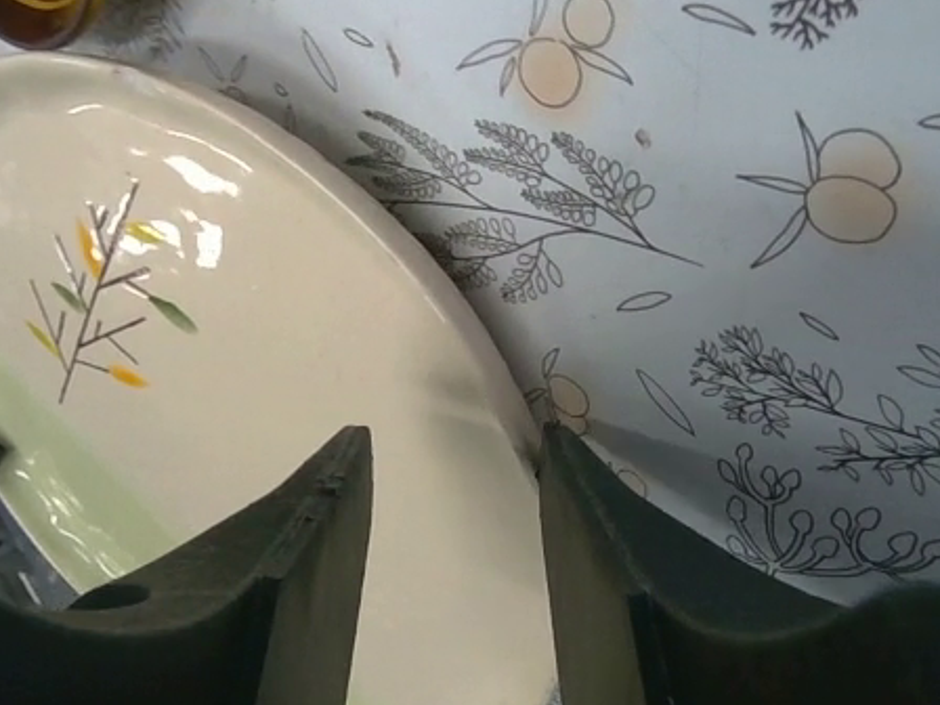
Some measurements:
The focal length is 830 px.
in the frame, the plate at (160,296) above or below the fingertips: above
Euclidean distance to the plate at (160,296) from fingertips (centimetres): 9
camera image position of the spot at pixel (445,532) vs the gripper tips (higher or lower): lower
